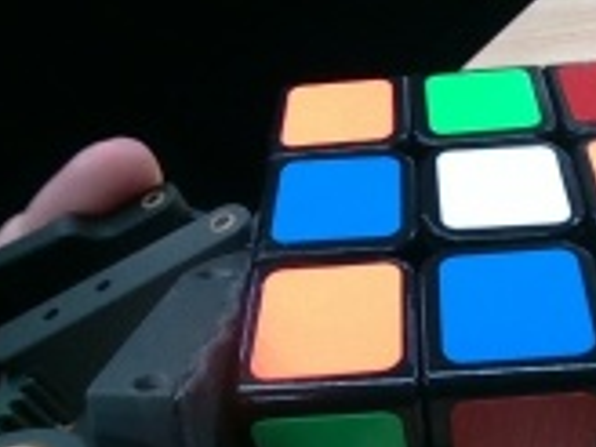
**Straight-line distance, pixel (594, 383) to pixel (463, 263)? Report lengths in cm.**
1.9 centimeters

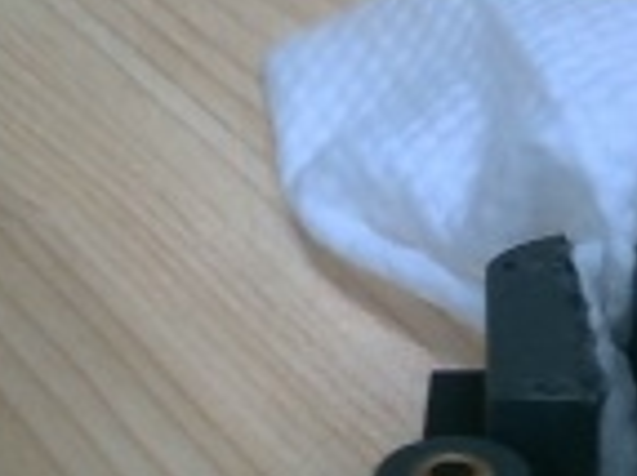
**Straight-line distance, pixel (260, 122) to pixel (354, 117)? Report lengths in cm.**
2.4 centimeters

